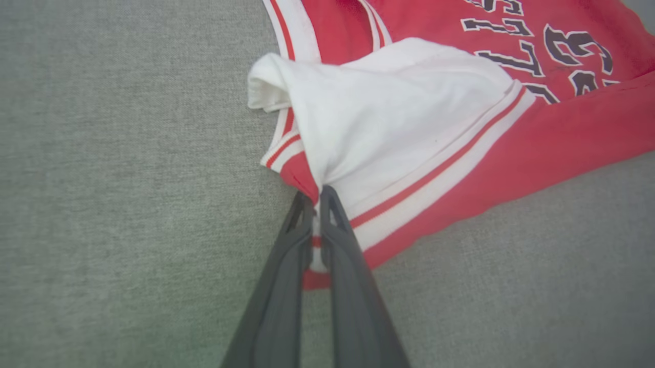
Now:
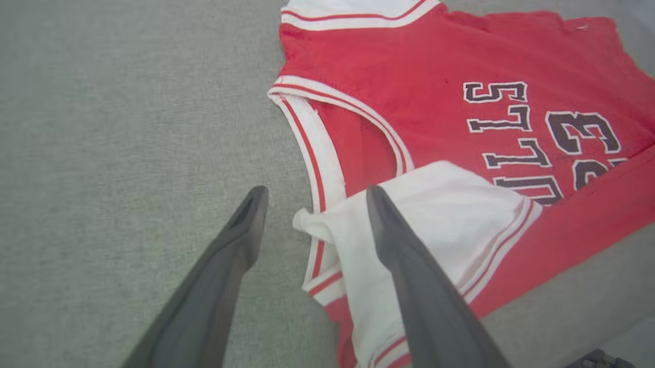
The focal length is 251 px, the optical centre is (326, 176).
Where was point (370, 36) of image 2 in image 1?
out of view
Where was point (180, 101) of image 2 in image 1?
[152, 60]
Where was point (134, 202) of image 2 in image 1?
[77, 200]
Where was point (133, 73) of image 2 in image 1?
[91, 15]
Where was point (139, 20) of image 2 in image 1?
out of view
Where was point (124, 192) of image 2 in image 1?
[64, 186]
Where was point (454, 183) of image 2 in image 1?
moved
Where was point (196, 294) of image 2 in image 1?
on the gripper
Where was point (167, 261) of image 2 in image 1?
[120, 290]
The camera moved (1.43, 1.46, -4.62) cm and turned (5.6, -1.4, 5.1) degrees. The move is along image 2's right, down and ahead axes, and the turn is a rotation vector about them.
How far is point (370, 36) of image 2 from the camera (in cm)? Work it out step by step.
Same point in image 1: out of view, so can't triangulate
Depth by eye ≈ 23.0 cm
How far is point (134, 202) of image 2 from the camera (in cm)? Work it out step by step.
Same point in image 1: (77, 200)
Lens distortion: too large to triangulate
Depth by eye ≈ 15.2 cm
